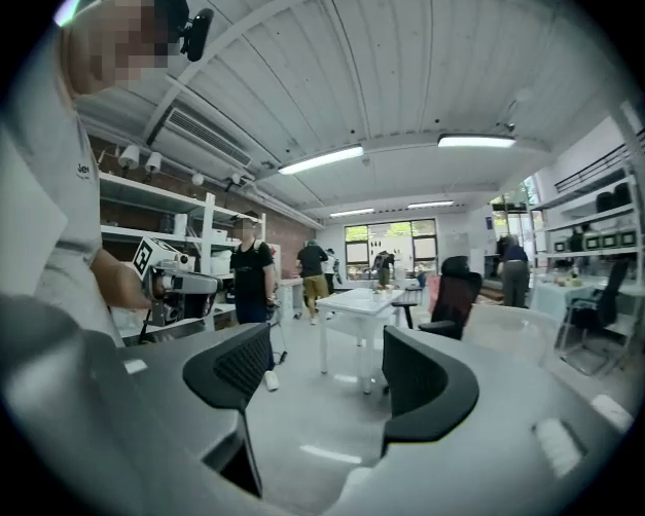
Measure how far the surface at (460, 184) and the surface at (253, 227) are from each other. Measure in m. Around 4.57 m.
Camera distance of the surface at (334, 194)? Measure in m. Looks like 3.91 m.
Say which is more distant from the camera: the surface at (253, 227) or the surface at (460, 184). That's the surface at (460, 184).
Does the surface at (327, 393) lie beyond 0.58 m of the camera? Yes
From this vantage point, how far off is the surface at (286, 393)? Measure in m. I'd estimate 1.13 m.
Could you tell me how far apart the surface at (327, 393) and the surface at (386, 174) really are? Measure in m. Just about 3.61 m.
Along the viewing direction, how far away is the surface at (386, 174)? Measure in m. It's 2.82 m away.
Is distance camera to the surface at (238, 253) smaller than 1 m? No
